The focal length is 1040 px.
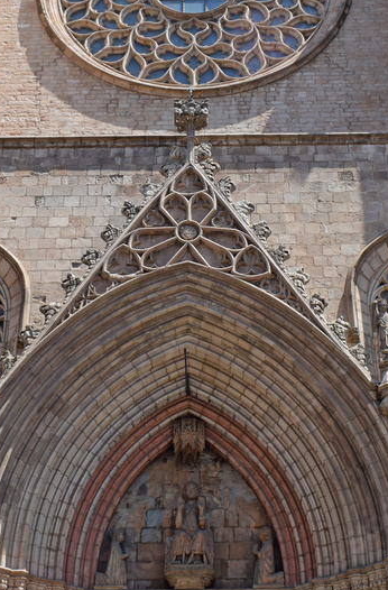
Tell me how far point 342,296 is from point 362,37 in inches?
268

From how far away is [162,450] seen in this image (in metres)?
12.1

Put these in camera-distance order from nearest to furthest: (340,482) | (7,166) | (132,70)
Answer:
(340,482), (7,166), (132,70)

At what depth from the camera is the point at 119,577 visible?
11.4m

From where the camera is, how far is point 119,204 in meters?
13.0

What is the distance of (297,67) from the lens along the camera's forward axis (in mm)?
17030

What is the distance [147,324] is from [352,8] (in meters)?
8.57

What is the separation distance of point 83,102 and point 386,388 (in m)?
8.11

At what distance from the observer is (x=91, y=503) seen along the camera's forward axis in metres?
11.6

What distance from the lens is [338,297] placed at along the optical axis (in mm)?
12294

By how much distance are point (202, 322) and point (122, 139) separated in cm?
294

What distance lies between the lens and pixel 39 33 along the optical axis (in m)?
17.7

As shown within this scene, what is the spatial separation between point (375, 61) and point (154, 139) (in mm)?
5394

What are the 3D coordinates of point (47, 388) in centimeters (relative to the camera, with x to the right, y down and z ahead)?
(-159, 101, 1144)

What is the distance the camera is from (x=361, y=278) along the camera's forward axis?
495 inches

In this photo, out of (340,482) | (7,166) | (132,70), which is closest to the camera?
(340,482)

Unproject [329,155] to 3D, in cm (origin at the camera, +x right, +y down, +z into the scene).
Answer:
(174, -180, 1334)

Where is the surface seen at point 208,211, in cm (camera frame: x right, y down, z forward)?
(17, -99, 1233)

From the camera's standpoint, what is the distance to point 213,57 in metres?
17.6

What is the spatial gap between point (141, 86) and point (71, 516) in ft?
26.0

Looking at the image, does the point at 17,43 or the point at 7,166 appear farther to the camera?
the point at 17,43

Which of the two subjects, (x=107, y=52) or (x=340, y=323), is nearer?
(x=340, y=323)

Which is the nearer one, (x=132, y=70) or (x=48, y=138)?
(x=48, y=138)
